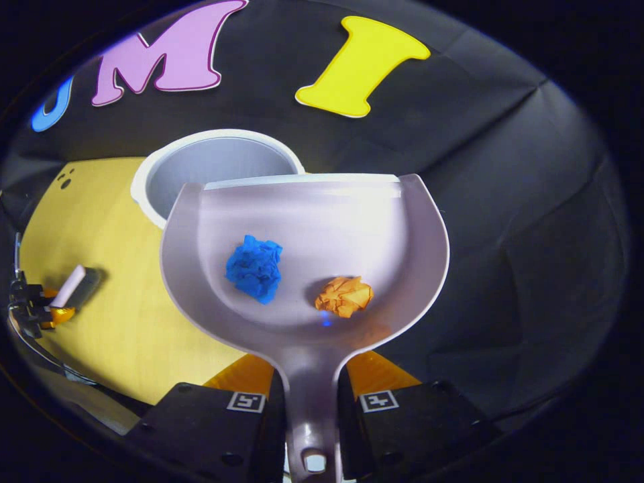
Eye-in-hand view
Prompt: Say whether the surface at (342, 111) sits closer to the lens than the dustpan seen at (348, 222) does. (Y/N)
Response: N

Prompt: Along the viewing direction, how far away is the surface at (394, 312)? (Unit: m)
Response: ~0.137 m

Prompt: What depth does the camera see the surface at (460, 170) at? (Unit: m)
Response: ~0.425 m

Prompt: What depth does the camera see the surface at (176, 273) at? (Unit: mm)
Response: ~127 mm

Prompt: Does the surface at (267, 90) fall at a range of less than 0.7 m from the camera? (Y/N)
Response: Y

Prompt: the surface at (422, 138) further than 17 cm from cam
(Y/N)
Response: Y

